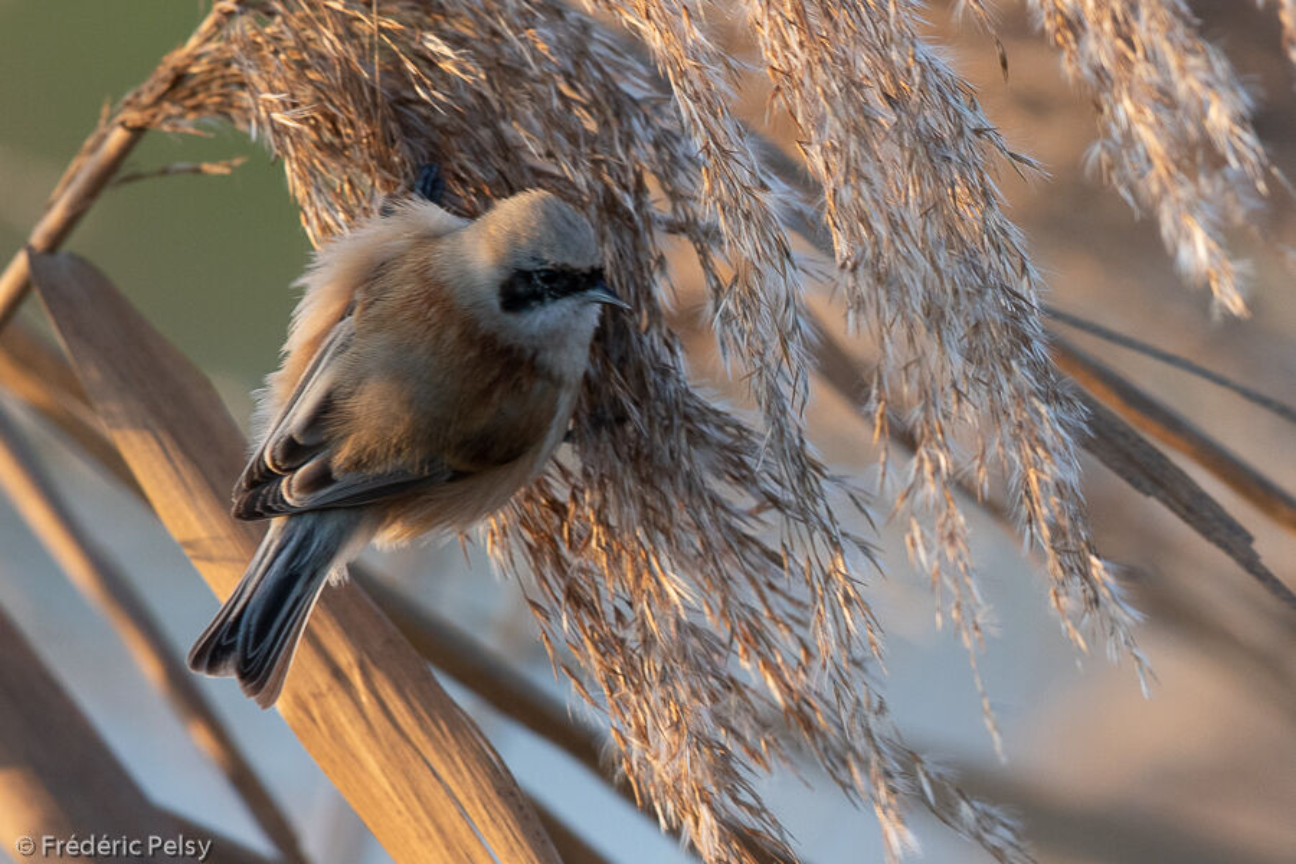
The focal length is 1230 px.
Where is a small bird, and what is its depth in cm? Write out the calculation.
Pixel: (405, 402)
Endpoints: (206, 670), (556, 199)
Size in the image = √((556 − 206)² + (670 − 199)²) = 587 px
Physical size ≈ 10.3 cm
Distance = focal length × physical size / size in the image = 1230 × 10.3 / 587 = 21.6 cm
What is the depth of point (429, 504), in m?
0.227
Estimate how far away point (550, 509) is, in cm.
22.8
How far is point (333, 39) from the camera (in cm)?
21.9
